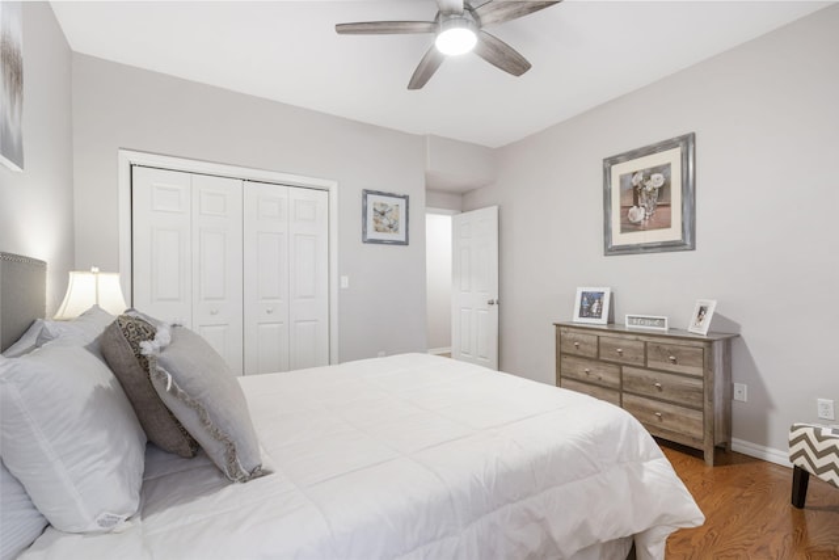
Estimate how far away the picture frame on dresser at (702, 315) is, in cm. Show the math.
Edge pixels: (707, 299), (696, 334)
Real size: about 24.7 cm
Size in pixels = sqrt((707 - 696)^2 + (334 - 299)^2) = 37 px
Focal length: about 400 px
Distance from the camera = focal length * real size / size in pixels = 400 * 24.7 / 37 = 267.0 cm
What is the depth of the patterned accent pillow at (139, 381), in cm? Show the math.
Edge pixels: (128, 311), (180, 456)
Real size: about 42.2 cm
Size in pixels = sqrt((180 - 128)^2 + (456 - 311)^2) = 154 px
Distance from the camera = focal length * real size / size in pixels = 400 * 42.2 / 154 = 109.6 cm
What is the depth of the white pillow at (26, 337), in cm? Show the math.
Edge pixels: (5, 357), (44, 320)
Real size: about 17.0 cm
Size in pixels = sqrt((44 - 5)^2 + (357 - 320)^2) = 54 px
Distance from the camera = focal length * real size / size in pixels = 400 * 17.0 / 54 = 125.9 cm
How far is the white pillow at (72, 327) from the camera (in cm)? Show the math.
Edge pixels: (36, 341), (115, 317)
Real size: about 27.9 cm
Size in pixels = sqrt((115 - 36)^2 + (341 - 317)^2) = 83 px
Distance from the camera = focal length * real size / size in pixels = 400 * 27.9 / 83 = 134.5 cm
